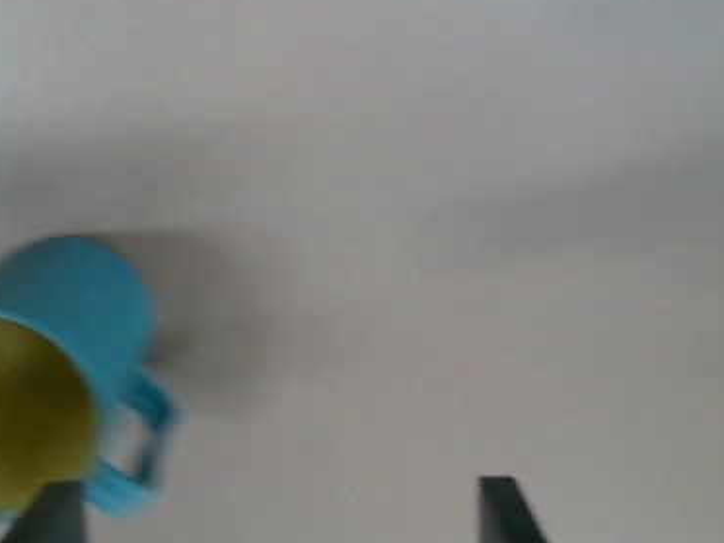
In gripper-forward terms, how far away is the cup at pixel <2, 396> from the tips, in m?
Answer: 0.142 m
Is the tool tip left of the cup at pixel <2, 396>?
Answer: no
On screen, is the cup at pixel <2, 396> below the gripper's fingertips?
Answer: no
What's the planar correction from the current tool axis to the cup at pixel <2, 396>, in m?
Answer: left: 0.123 m, down: 0.027 m
